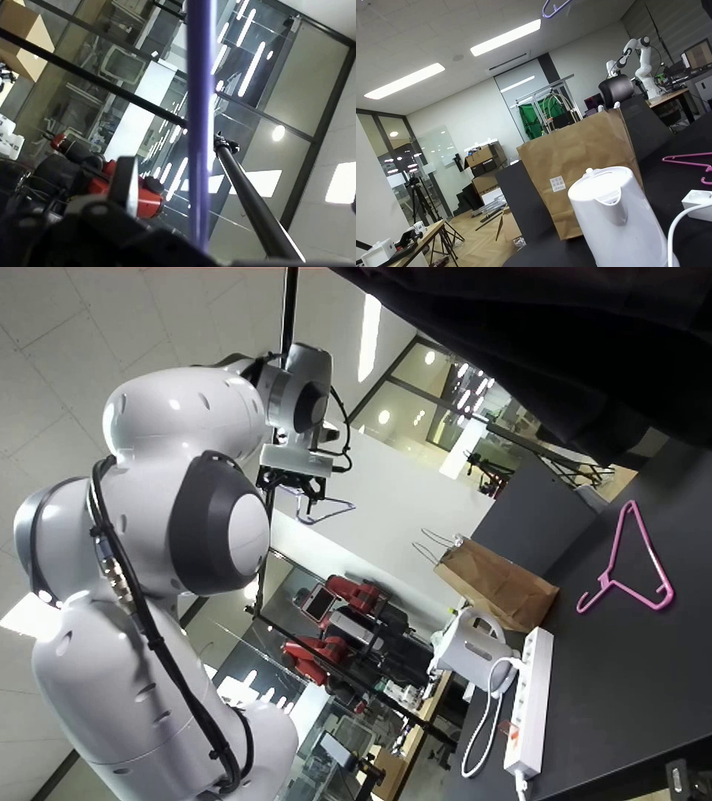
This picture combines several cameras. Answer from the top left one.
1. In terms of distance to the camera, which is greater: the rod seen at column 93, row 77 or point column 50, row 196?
Point column 50, row 196
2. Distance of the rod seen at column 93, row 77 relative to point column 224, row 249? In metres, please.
Approximately 3.3 m
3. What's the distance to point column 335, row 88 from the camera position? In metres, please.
Approximately 3.4 m
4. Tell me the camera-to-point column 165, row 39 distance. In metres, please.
Approximately 4.2 m
